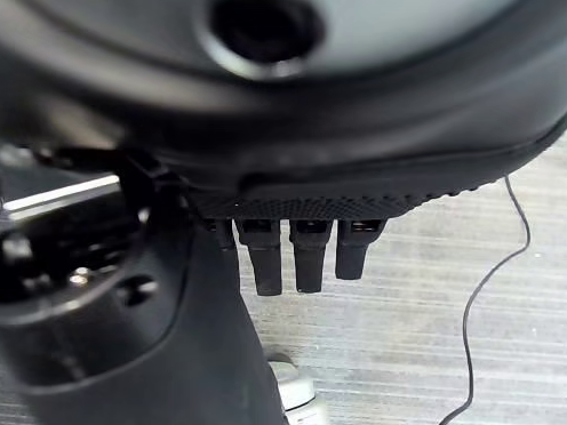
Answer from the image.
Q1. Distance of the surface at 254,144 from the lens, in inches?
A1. ~2.5 inches.

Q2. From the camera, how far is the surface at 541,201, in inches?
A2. ~27.9 inches.

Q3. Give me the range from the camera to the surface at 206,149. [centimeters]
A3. ~6.3 centimeters.

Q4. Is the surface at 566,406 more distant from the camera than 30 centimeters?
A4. Yes.

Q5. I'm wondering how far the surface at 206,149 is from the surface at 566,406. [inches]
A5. ~34.4 inches.

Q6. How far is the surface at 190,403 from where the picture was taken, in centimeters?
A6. ~6.0 centimeters.

